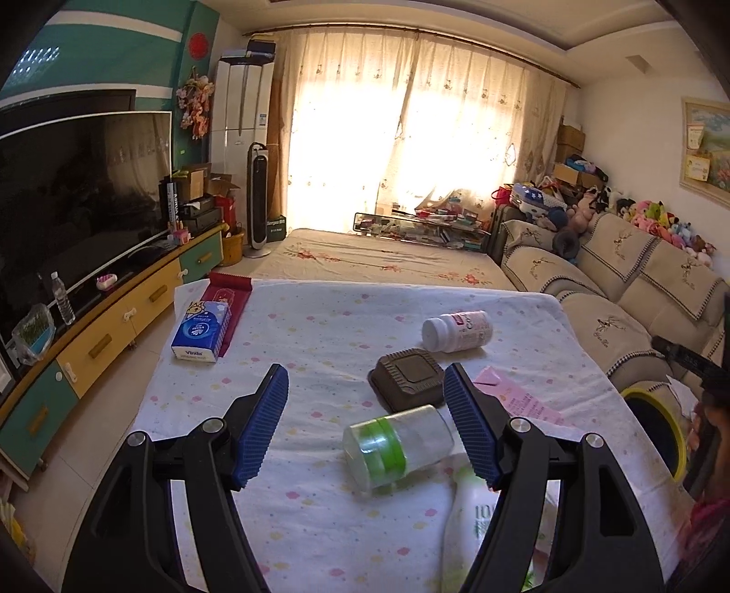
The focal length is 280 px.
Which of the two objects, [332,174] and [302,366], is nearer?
[302,366]

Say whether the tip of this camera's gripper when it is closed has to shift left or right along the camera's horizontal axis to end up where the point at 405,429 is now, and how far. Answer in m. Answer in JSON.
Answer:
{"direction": "right", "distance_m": 0.031}

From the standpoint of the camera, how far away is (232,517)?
1.66 inches

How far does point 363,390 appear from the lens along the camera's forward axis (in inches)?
10.71

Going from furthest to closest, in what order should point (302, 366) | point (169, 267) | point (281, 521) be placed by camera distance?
point (169, 267), point (302, 366), point (281, 521)

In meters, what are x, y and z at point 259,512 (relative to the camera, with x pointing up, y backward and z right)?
(-0.154, -0.150, -0.075)

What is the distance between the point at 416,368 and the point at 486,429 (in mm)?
199

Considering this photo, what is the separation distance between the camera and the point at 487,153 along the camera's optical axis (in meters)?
2.33

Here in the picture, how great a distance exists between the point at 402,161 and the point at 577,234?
5.776ft

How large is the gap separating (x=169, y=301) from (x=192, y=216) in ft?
1.98

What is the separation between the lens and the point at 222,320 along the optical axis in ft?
0.98

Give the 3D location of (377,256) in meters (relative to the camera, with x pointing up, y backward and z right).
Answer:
(0.329, -2.067, 0.107)

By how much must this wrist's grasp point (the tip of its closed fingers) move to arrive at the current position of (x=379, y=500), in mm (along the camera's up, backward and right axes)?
(-116, -43, 13)

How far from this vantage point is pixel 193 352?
262mm

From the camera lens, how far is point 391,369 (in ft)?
0.86

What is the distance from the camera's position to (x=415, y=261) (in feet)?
6.74

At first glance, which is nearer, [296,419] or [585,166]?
[296,419]

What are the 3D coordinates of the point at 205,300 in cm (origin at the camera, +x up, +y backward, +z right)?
(0.0, -33.7, -21.2)

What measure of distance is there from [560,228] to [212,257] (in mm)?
2742

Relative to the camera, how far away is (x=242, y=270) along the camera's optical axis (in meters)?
2.03

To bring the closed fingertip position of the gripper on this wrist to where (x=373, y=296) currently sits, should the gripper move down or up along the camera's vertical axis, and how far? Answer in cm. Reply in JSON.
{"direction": "up", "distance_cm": 4.1}

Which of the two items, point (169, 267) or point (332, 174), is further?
point (332, 174)

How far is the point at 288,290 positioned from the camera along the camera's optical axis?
386 mm

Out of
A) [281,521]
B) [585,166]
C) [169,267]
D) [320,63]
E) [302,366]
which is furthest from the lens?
[320,63]

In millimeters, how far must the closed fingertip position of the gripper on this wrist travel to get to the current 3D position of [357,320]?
239

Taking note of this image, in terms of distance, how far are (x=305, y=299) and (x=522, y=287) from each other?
5.853ft

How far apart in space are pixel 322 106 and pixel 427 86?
1.03 metres
